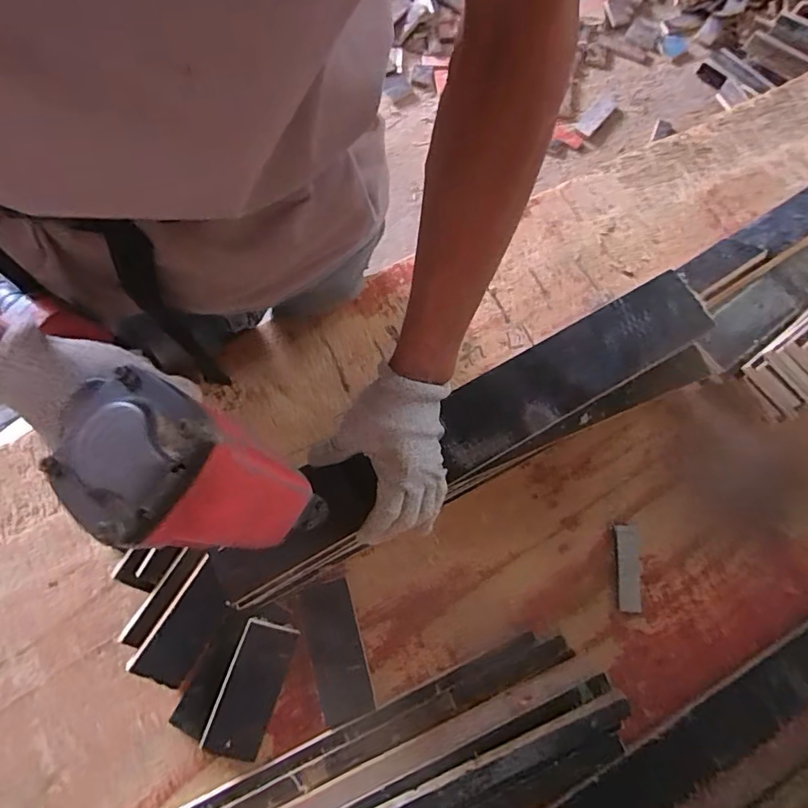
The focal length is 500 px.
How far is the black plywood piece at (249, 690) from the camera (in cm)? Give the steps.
Edges: (274, 622), (225, 757)
Physical size ≈ 15.9 cm
Size in pixels = √((274 - 225)² + (757 - 622)²) = 144 px
Depth = focal length · physical size / size in pixels = 500 · 15.9 / 144 = 55.2 cm
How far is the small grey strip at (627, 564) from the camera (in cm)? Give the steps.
Edges: (625, 524), (630, 614)
Physical size ≈ 11.2 cm
Size in pixels = √((630 - 625)² + (614 - 524)²) = 90 px
Depth = focal length · physical size / size in pixels = 500 · 11.2 / 90 = 62.2 cm
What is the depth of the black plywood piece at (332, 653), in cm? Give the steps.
Edges: (317, 584), (352, 720)
Physical size ≈ 16.1 cm
Size in pixels = √((352 - 317)² + (720 - 584)²) = 140 px
Depth = focal length · physical size / size in pixels = 500 · 16.1 / 140 = 57.5 cm
